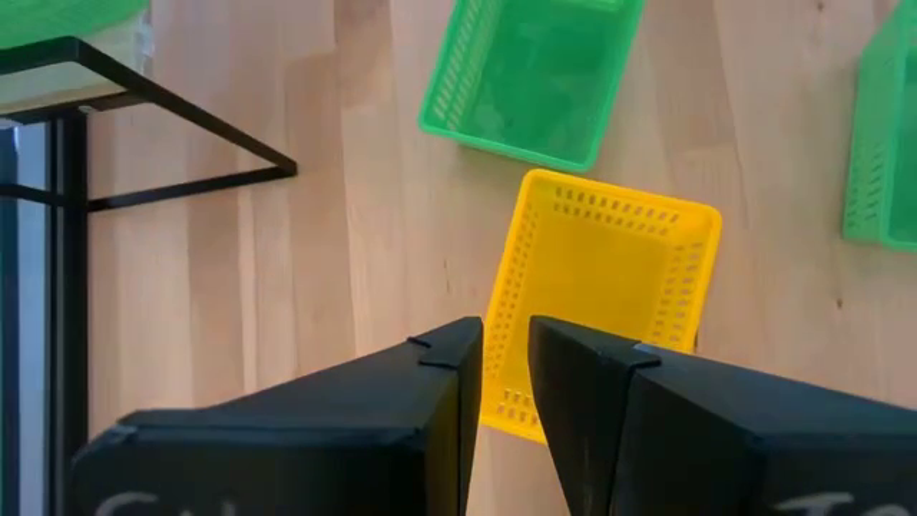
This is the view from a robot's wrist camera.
Operator: If this photo were printed as a transparency, would the yellow basket at (609,252) appear on the left or right when viewed face-up?
Robot: right
Operator: For the yellow basket at (609,252) to come late in a sideways sweep across the picture, which side should the sweep start on, right or left?
Robot: left
